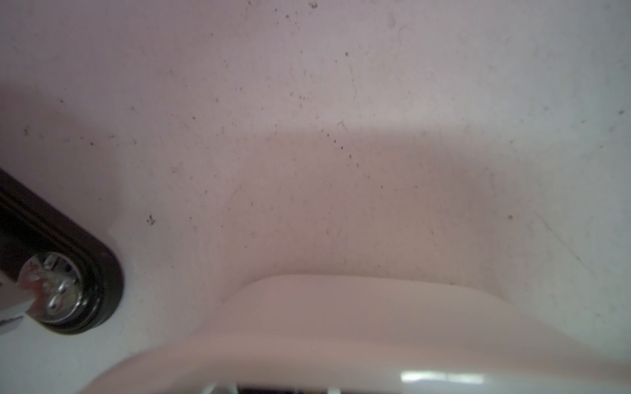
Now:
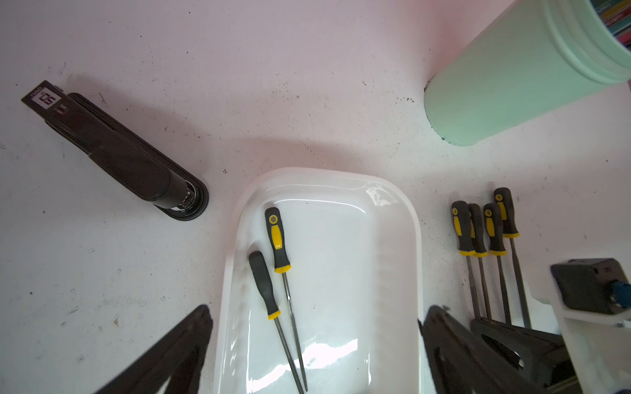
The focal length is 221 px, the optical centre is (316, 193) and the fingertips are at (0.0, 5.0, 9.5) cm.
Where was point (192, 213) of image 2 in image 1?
[83, 324]
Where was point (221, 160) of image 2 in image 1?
[141, 194]
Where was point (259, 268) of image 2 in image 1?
out of view
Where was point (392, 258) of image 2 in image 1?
out of view
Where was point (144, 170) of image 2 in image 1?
out of view
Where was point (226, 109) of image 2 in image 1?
[141, 66]
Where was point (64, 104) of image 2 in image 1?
out of view
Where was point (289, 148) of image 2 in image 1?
[294, 155]
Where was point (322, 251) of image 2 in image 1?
out of view
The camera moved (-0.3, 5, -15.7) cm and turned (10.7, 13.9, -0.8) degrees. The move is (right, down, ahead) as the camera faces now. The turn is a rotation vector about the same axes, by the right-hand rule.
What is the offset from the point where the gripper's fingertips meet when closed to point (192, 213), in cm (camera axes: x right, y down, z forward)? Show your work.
Same point in image 1: (83, 324)
Lens distortion: small
Corrected for the turn = (83, 324) rotated by (-10.7, -13.9, 0.8) degrees = (-153, 464)
Shift in x = -153 - 192 = -345 px
Pixels from centre = -153 - 316 = -469 px
Depth = (focal length * move right - pixels from centre * move ahead) / shift = (221 * (-0.3) - (-469) * (-15.7)) / (-345) = (-66.3 - 7363.3) / (-345) = -7429.6 / (-345) = 21.5 cm
Right of the camera: about -12.1 cm
Down from the camera: about 1.8 cm
Offset = (right, down, depth) - fingertips = (-12.1, 1.8, 21.5) - (0.0, 5.0, 9.5) = (-12.1, -3.2, 12.0) cm
If I closed now, would that point be between the fingertips? no
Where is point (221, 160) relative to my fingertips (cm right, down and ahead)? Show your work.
Same point in image 1: (141, 194)
Lens distortion: small
Corrected for the turn = (141, 194) rotated by (-10.7, -13.9, 0.8) degrees = (24, 239)
Shift in x = 24 - 221 = -197 px
Pixels from centre = 24 - 316 = -292 px
Depth = (focal length * move right - pixels from centre * move ahead) / shift = (221 * (-0.3) - (-292) * (-15.7)) / (-197) = (-66.3 - 4584.4) / (-197) = -4650.7 / (-197) = 23.6 cm
Right of the camera = (x - centre x) * depth / focal length = (221 - 316) * 23.6 / 221 = -10.1 cm
Down from the camera = (y - centre y) * depth / focal length = (160 - 193) * 23.6 / 221 = -3.5 cm
Offset = (right, down, depth) - fingertips = (-10.1, -3.5, 23.6) - (0.0, 5.0, 9.5) = (-10.1, -8.5, 14.1) cm
If I closed now, would that point be between the fingertips? no
